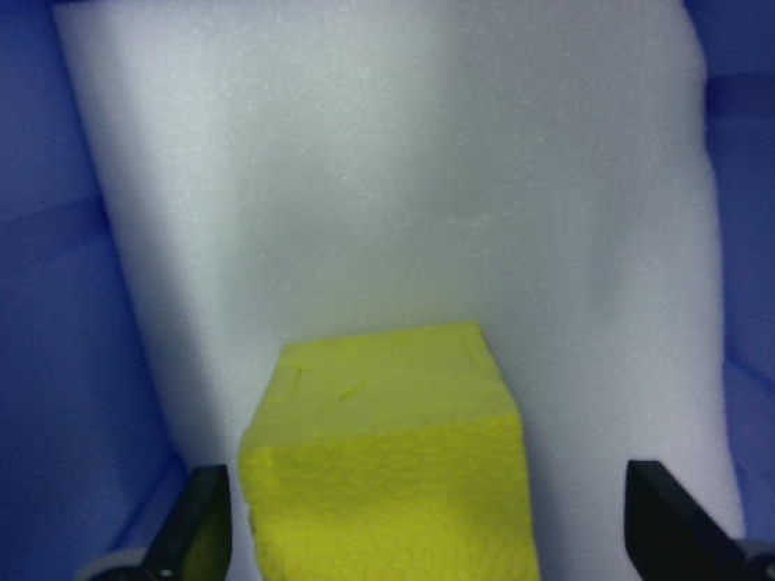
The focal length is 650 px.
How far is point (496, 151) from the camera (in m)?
0.179
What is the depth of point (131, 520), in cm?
17.1
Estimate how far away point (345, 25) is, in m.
0.173
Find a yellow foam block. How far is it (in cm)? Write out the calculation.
Position in the image: (383, 468)
Edges: (240, 479), (523, 448)
Apparent size = sqrt((523 - 240)^2 + (479 - 448)^2) = 285 px
Actual size: about 5.9 cm
Distance from the camera = focal length * actual size / apparent size = 650 * 5.9 / 285 = 13.5 cm
